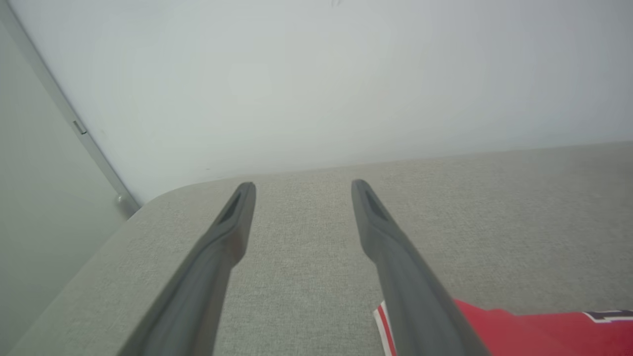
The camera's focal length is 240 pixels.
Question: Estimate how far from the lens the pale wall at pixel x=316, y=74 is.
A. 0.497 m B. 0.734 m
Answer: A.

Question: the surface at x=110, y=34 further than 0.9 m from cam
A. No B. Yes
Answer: A.

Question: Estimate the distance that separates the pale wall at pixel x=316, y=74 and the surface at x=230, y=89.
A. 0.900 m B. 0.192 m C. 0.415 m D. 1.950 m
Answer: B.

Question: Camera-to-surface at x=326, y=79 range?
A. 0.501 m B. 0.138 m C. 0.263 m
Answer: A.

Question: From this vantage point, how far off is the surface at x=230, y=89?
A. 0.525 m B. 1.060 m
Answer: A.

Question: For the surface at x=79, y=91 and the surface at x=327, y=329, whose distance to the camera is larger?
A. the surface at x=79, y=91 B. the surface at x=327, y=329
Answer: A.

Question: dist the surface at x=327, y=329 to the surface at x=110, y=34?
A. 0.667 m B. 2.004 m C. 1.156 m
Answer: A.

